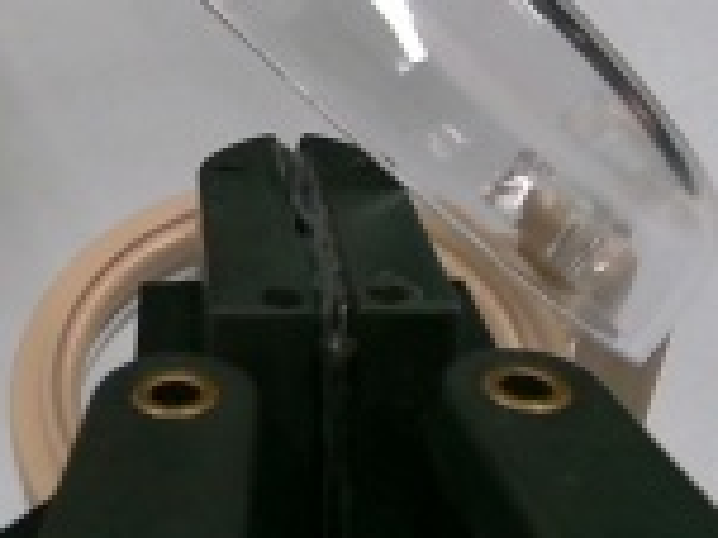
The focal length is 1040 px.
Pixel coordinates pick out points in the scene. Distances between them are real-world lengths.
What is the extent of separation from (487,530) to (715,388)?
0.21m

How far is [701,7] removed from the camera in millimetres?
378

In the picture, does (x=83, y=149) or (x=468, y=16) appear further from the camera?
(x=83, y=149)

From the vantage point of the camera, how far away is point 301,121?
33.1 centimetres

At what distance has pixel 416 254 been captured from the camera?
86mm

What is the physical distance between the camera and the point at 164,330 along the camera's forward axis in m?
0.09

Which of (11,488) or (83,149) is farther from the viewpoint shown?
(83,149)

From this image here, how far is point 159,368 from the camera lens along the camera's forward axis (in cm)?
7.4

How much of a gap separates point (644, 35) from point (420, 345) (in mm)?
312

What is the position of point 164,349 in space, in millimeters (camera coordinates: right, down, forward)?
(-16, 7, 85)

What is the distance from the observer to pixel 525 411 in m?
0.07

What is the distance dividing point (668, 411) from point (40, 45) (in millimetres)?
231

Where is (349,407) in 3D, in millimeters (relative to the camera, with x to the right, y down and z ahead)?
(-1, 10, 80)

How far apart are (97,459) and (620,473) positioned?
0.103 ft

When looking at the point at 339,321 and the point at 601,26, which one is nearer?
the point at 339,321

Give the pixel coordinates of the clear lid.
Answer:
(430, 59)

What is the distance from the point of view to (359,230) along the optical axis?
8.9cm

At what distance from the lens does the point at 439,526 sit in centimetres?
7.9
